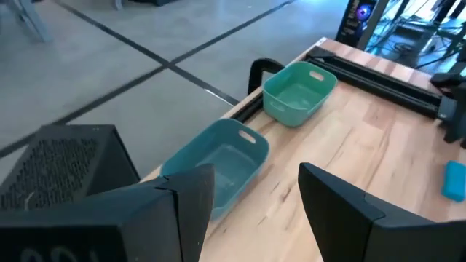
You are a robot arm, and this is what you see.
With pixel x increasing to the right, is the image centre's x minus the blue block at (x=453, y=190)'s x-coordinate positive or negative?
Negative.
Would turning the camera to the left make the blue block at (x=453, y=190) drift toward the edge of the frame?
Yes.
